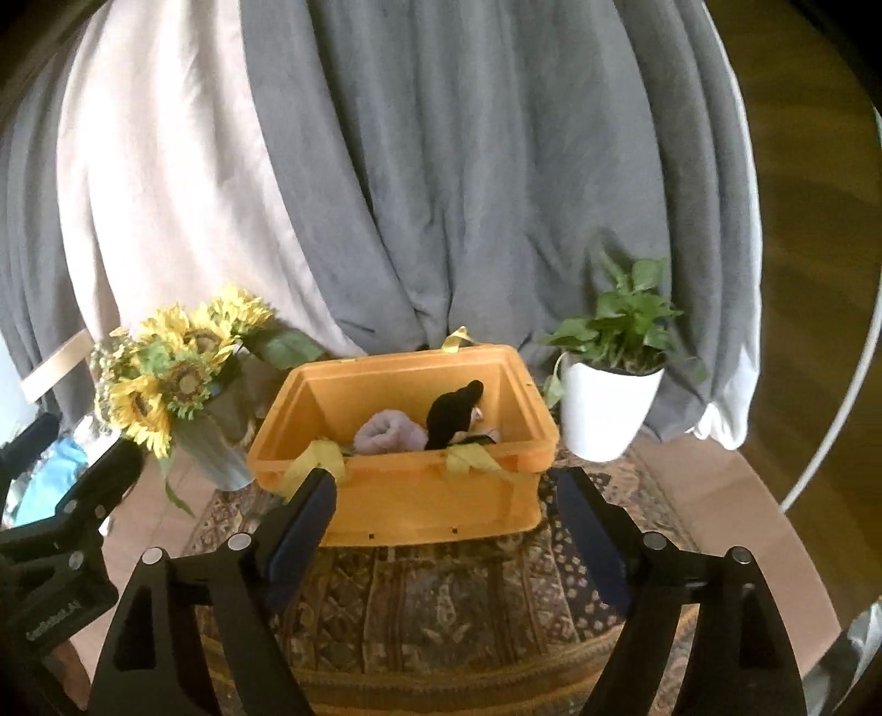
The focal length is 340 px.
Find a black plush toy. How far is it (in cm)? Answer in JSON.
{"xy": [452, 413], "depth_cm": 38.8}
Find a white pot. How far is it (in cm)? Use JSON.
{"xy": [607, 397], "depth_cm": 36.9}
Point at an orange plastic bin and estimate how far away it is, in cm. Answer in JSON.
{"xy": [430, 502], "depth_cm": 32.2}
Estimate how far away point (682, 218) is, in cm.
31.4
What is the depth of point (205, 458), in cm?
36.1
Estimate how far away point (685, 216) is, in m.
0.309
